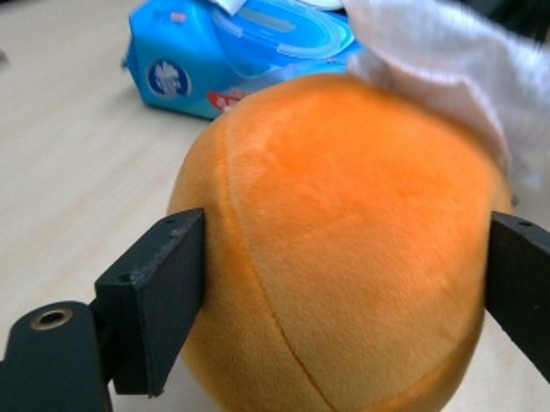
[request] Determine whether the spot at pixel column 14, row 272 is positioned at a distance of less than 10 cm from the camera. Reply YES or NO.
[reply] NO
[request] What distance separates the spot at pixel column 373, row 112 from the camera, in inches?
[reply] Its depth is about 3.7 in.
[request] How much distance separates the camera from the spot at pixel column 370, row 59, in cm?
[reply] It's roughly 10.2 cm from the lens.
